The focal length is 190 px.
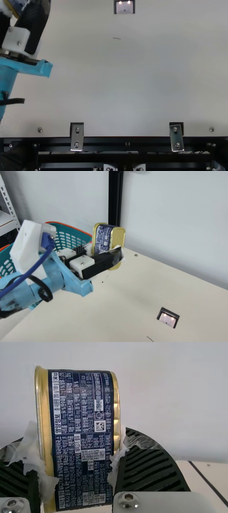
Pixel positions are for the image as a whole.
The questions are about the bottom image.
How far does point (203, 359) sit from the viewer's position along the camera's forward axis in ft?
1.834

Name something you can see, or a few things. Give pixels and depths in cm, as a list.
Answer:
- can [83, 438]: 10.4 cm

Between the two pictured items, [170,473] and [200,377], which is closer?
[170,473]

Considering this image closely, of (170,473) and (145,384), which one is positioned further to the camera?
(145,384)

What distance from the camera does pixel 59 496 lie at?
0.105 m

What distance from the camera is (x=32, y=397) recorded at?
48.0 cm

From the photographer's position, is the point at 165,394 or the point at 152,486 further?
the point at 165,394

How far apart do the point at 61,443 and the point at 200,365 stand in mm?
572

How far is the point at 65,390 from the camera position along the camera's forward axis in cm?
9.9

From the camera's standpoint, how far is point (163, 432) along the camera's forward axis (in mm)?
669

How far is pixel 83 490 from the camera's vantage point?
0.109 m

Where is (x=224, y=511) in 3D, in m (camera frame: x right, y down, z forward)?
(0.322, 0.247, 0.575)

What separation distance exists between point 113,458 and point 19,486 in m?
0.052

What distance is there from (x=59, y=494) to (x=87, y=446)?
0.032m

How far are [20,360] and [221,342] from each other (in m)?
0.530

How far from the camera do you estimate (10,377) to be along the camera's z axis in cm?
43.7

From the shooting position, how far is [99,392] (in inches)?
4.12

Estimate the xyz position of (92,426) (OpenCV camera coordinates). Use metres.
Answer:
(-0.012, -0.001, 0.105)
